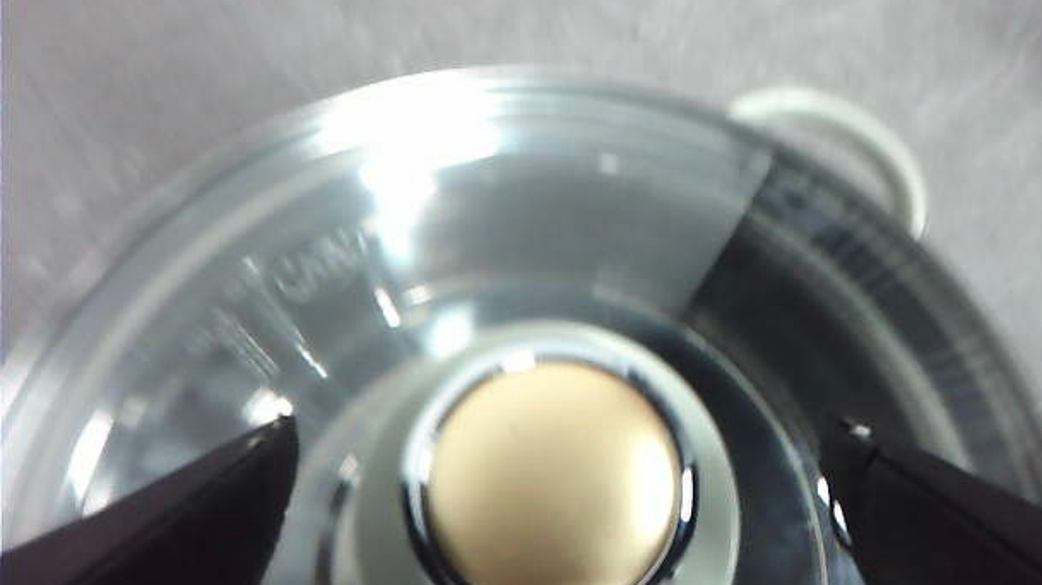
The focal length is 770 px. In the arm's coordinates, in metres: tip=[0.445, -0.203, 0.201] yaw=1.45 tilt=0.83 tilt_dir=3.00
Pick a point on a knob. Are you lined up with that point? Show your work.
Knob: at (551, 493)
Going straight down, the gripper lands at: (559, 436)
Offset right in the image ≈ -0.002 m
Offset up in the image ≈ -0.010 m
Image right, in the arm's axes = (cos(yaw), sin(yaw)) = (cos(1.45), sin(1.45)) = (0.121, 0.993)
Image up, in the arm's axes = (-sin(yaw), cos(yaw)) = (-0.993, 0.121)
Move = offset right × image right + offset up × image up = -0.002 × (0.121, 0.993) + (-0.010) × (-0.993, 0.121) = (0.010, -0.003) m
Goal = tip + move = (0.445, -0.203) + (0.010, -0.003) = (0.455, -0.206) m
Distance to move = √(0.010² + (-0.003)²) = 0.010 m
Lined up (within 0.02 m)? 0.010 < 0.02, so yes
